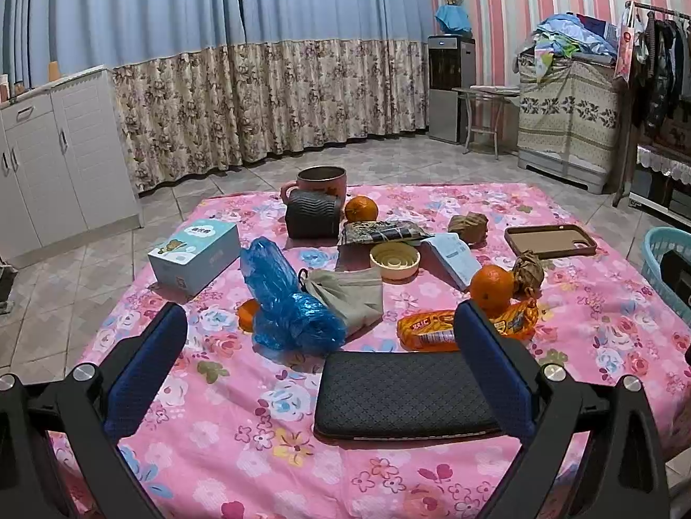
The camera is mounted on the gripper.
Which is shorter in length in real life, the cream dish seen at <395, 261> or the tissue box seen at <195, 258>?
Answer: The cream dish
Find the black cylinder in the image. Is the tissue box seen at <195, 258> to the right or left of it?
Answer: Left
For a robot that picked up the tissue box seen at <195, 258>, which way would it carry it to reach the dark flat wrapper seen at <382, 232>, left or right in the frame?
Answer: Right
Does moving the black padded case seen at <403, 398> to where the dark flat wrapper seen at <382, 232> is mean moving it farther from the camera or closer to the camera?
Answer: Farther
